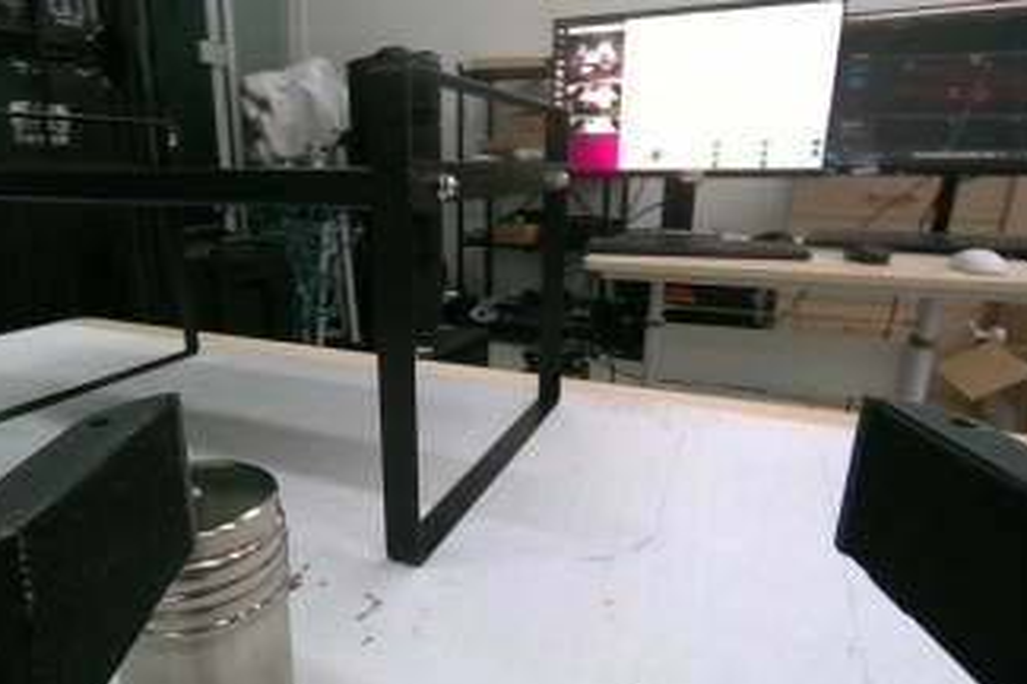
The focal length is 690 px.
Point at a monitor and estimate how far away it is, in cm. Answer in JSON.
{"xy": [689, 87], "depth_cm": 151.7}
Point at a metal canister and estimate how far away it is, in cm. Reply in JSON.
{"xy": [204, 676], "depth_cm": 14.6}
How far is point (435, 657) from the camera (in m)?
0.219
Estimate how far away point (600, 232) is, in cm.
291.9
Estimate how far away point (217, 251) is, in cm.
200.5
